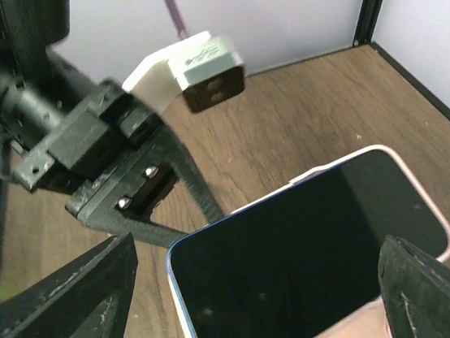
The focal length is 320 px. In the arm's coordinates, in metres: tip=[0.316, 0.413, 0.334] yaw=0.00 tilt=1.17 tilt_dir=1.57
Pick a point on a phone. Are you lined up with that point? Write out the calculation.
Phone: pixel (286, 266)
Where the gripper would land, going straight down: (263, 318)
Error right in the image ≈ 0.011 m
Error up in the image ≈ 0.023 m
Image right, in the arm's axes = (cos(yaw), sin(yaw)) = (cos(0.00), sin(0.00)) = (1.000, 0.000)
Image up, in the arm's axes = (-sin(yaw), cos(yaw)) = (0.000, 1.000)
Move = error right × image right + error up × image up = 0.011 × (1.000, 0.000) + 0.023 × (0.000, 1.000) = (0.011, 0.023) m
New position = tip + move = (0.316, 0.413) + (0.011, 0.023) = (0.327, 0.436) m
Length of the move = √(0.011² + 0.023²) = 0.025 m
Lined up (within 0.02 m)? 0.025 ≥ 0.02, so no
